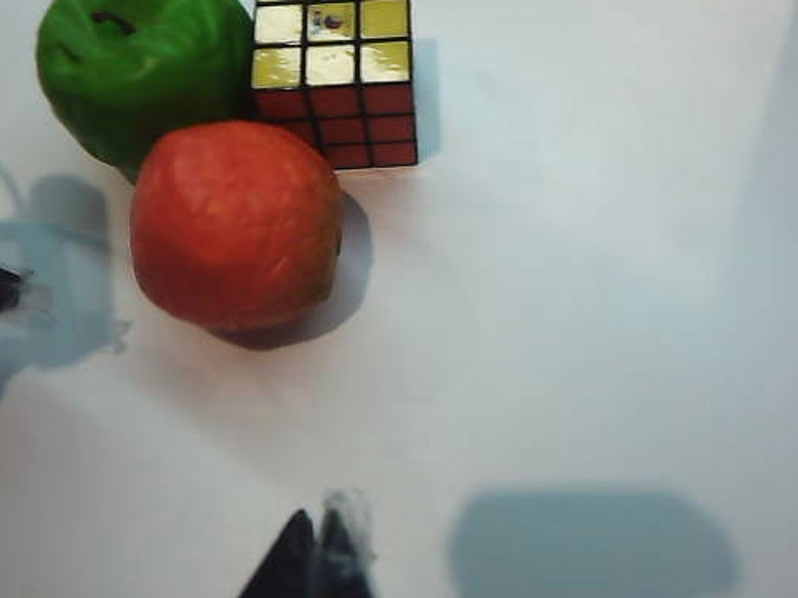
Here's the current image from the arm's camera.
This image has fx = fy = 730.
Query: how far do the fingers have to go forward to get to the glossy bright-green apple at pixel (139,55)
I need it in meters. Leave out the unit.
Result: 0.177
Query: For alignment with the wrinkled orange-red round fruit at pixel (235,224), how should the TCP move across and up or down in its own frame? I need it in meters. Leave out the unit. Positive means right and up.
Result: [-0.039, -0.026]
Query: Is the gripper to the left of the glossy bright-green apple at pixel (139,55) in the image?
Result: No.
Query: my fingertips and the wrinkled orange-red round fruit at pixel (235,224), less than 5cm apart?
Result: No.
